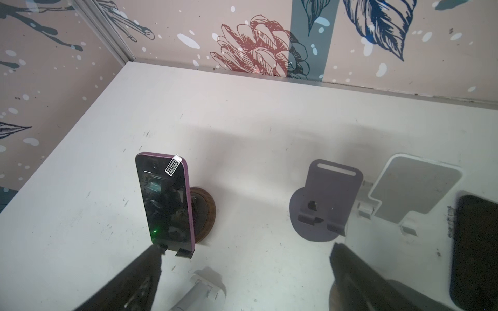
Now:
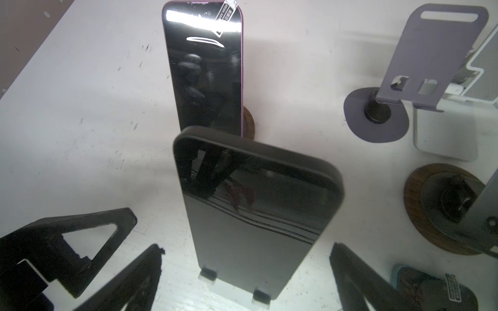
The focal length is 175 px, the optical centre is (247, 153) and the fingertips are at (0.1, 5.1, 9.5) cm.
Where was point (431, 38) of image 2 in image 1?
[327, 181]
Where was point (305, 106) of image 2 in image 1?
[258, 198]
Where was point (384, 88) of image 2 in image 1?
[303, 206]
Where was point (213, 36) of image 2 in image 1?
[166, 175]
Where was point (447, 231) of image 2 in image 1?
out of view
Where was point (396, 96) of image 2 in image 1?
[313, 215]
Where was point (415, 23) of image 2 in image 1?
[315, 169]
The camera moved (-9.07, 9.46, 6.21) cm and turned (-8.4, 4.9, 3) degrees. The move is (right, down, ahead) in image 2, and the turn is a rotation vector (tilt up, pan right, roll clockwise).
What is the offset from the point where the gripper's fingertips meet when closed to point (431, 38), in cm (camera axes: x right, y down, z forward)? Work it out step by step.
Same point in image 1: (327, 181)
Lens distortion: small
Without the rotation = (327, 181) rotated by (8.4, -4.9, -3) degrees = (309, 151)
Shift in x = 309 − 431 = -122 px
Pixels from centre = 309 − 247 = 62 px
Depth = (focal length × move right − pixels from centre × move ahead) / shift = (175 × (-9.07) − 62 × 6.21) / (-122) = (-1587.25 − 385.02) / (-122) = -1972.27 / (-122) = 16.2 cm
Right of the camera ≈ 17.1 cm
Down from the camera ≈ -10.0 cm
From the fingertips = (right, down, depth) − fingertips = (17.1, -10.0, 16.2) − (0.1, 5.1, 9.5) = (17.0, -15.1, 6.7) cm
Between the fingers? no
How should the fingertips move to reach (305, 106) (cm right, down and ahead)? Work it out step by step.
Same point in image 1: (258, 198)
Lens distortion: small, but non-square pixels can throw off triangulation
Depth by eye ≈ 26.1 cm
Right of the camera ≈ 8.7 cm
Down from the camera ≈ -6.6 cm
From the fingertips = (right, down, depth) − fingertips = (8.7, -6.6, 26.1) − (0.1, 5.1, 9.5) = (8.6, -11.7, 16.6) cm
Between the fingers? no
